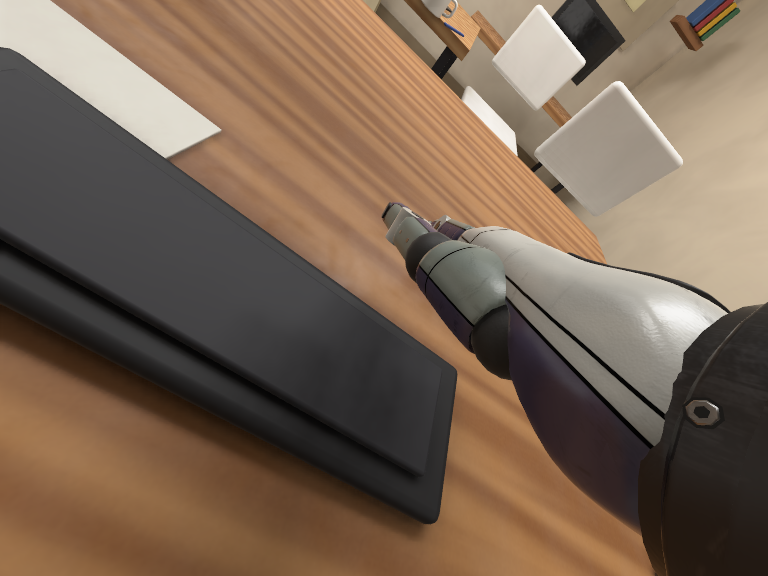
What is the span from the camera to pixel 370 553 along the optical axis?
176 millimetres

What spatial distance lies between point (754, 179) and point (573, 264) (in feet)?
8.837

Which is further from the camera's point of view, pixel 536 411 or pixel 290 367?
pixel 290 367

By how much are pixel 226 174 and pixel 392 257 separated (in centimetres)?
16.9

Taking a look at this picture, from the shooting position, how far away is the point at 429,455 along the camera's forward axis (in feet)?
0.685

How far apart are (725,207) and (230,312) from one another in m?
2.646

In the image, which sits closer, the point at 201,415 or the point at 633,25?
the point at 201,415

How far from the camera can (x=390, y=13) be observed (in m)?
3.334

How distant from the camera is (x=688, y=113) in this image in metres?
2.389

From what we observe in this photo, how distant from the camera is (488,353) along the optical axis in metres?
0.079

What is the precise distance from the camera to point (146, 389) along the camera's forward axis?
0.504ft

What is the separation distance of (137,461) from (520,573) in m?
0.272

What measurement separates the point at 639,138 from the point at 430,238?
1542 mm

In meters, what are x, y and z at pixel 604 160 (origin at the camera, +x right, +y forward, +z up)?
(0.919, 1.242, 0.532)

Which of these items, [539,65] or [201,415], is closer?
[201,415]

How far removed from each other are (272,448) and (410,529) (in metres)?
0.107

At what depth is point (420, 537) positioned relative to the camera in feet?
0.646

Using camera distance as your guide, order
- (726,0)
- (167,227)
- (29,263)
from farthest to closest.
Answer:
(726,0), (167,227), (29,263)

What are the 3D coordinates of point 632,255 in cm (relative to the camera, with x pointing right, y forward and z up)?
(171.1, 205.1, 22.4)

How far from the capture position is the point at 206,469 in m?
0.152

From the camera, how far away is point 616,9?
287.0 cm

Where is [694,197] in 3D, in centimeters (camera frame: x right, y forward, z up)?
(201.0, 192.9, 58.6)

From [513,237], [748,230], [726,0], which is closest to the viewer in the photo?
[513,237]
